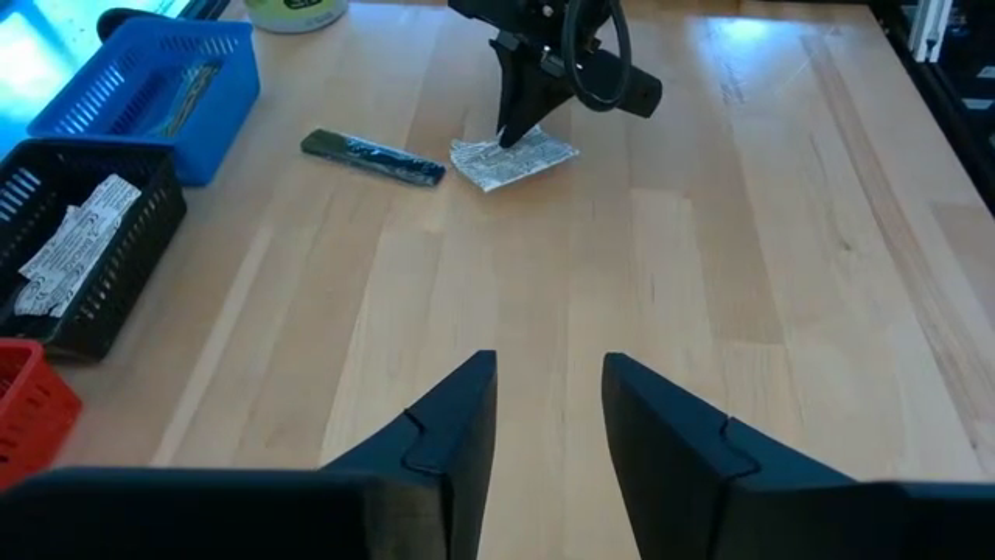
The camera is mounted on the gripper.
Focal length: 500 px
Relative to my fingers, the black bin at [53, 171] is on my left.
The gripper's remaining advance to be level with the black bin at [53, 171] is 272 millimeters.
